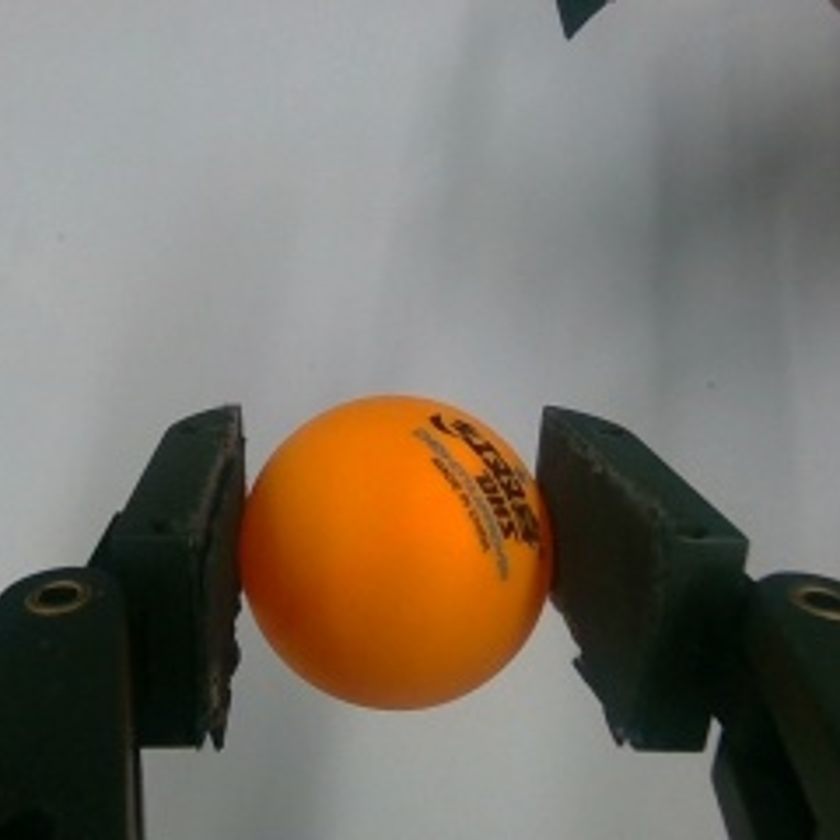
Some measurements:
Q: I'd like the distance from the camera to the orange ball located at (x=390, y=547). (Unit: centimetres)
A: about 7.5 centimetres
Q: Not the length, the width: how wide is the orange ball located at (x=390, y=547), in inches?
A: about 1.4 inches
